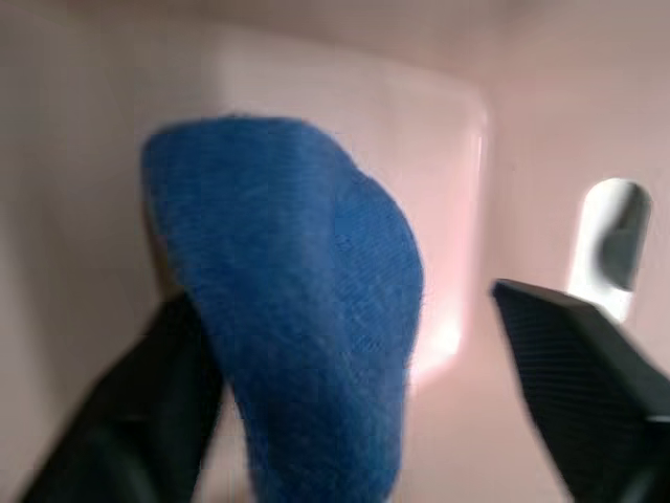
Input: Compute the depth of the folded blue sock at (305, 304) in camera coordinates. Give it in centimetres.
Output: Relative to the camera, the folded blue sock at (305, 304) sits at a depth of 6.4 cm.
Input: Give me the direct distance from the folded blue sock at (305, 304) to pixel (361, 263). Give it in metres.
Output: The actual distance between the folded blue sock at (305, 304) and pixel (361, 263) is close to 0.020 m.
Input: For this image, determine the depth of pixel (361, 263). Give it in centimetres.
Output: Along the camera's viewing axis, pixel (361, 263) is 8.0 cm out.
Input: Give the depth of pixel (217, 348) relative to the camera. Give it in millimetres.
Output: The range from the camera to pixel (217, 348) is 65 mm.
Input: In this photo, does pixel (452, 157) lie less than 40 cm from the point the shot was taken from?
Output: yes
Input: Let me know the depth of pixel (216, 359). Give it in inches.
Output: The distance between the lens and pixel (216, 359) is 2.8 in.
